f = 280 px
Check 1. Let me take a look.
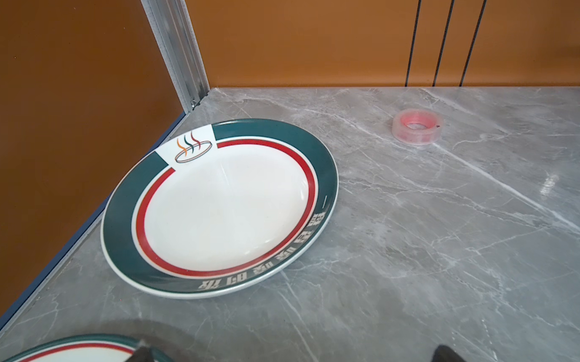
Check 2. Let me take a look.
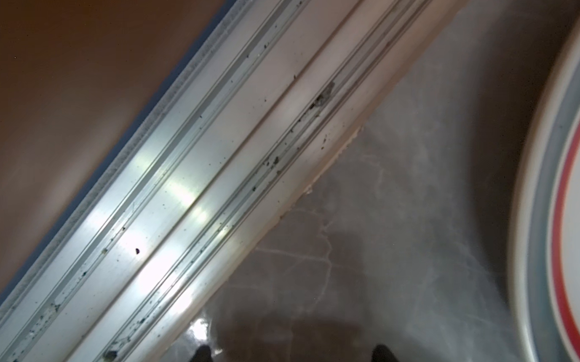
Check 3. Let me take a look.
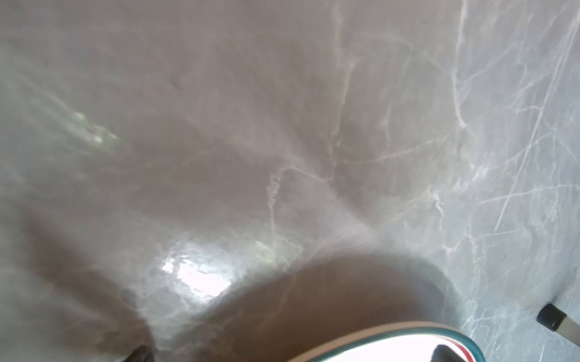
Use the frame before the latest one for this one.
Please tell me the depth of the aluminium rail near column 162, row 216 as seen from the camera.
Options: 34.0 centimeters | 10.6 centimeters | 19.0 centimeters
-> 10.6 centimeters
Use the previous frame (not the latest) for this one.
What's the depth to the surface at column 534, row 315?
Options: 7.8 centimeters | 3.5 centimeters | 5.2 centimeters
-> 7.8 centimeters
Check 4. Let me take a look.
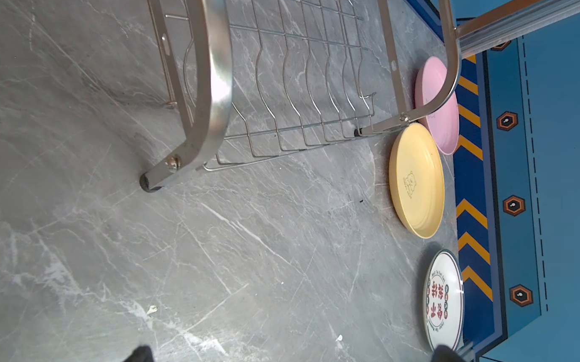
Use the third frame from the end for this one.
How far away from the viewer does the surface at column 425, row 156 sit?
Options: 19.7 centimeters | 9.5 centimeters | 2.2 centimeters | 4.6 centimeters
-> 9.5 centimeters
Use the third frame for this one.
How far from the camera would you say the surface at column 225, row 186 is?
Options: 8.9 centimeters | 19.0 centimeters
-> 8.9 centimeters
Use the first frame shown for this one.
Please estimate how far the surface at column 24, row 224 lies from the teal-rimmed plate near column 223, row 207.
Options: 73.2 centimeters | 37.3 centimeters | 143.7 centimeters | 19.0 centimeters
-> 19.0 centimeters
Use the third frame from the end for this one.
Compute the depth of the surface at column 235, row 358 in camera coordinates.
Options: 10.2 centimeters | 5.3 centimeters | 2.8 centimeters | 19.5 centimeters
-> 10.2 centimeters
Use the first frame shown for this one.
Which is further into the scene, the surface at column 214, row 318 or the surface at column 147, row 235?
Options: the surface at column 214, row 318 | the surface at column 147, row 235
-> the surface at column 147, row 235
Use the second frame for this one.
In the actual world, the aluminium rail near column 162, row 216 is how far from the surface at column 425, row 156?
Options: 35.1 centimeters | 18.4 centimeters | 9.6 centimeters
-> 9.6 centimeters
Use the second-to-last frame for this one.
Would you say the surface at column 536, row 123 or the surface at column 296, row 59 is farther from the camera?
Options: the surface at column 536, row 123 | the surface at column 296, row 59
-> the surface at column 536, row 123
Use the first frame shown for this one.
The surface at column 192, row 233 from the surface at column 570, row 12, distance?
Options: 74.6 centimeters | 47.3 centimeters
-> 47.3 centimeters
